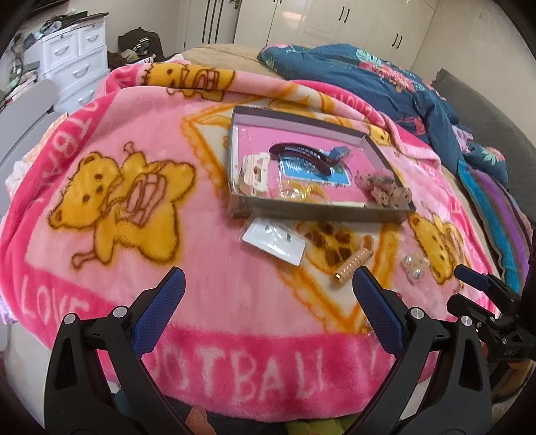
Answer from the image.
1. So how long's the white card? Roughly is fine. Tell me briefly.
Best guess, 3 inches.
